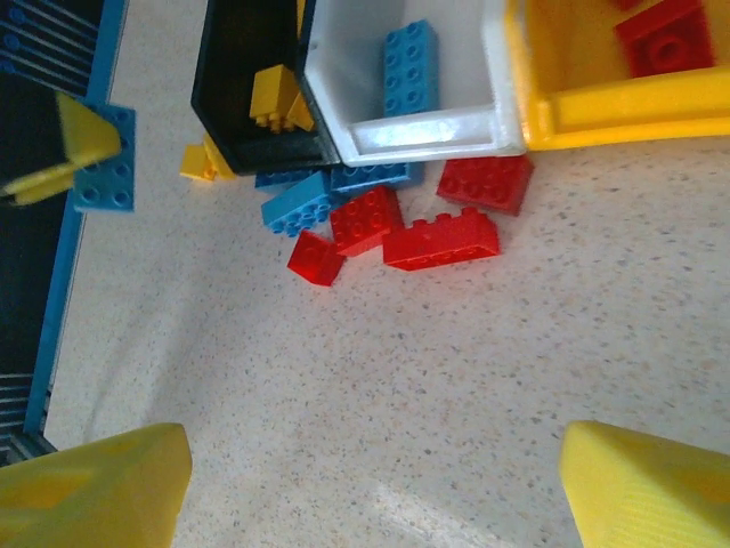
Question: Which way is the yellow bin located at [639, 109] from the hand, and how far along each of the hand's axes?
1: right 120 mm, up 53 mm and forward 144 mm
2: left 120 mm, down 53 mm and forward 144 mm
3: right 120 mm, down 53 mm and forward 144 mm
4: left 120 mm, up 53 mm and forward 144 mm
Answer: 1: right 120 mm, up 53 mm and forward 144 mm

Question: distance from fingertips to the blue brick?
1: 173 mm
2: 266 mm
Answer: 2: 266 mm

